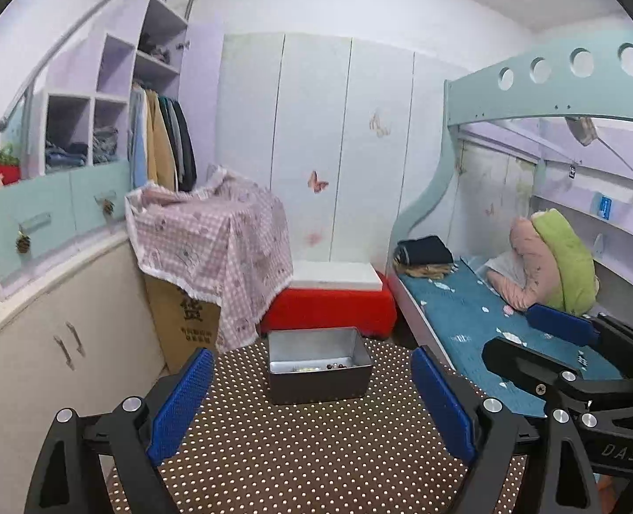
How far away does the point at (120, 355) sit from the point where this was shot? 31.5 inches
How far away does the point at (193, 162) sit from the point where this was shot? 54.9 inches
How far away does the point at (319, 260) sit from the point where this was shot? 70.0 inches
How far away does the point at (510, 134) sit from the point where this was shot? 55.6 inches
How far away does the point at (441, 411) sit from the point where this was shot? 3.1 inches
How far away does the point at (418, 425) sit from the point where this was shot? 12.3 inches
